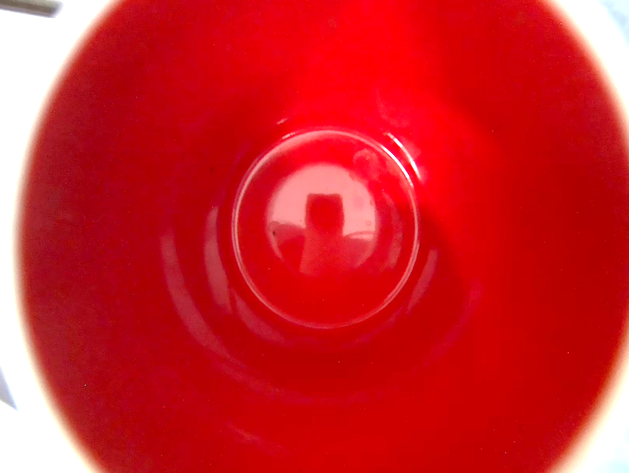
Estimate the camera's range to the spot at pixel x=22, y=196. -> 3.3cm
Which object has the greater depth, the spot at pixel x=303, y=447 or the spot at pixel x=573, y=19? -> the spot at pixel x=303, y=447
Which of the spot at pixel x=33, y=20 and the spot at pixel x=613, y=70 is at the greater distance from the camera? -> the spot at pixel x=33, y=20
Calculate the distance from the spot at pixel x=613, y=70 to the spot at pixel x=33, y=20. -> 26.5cm
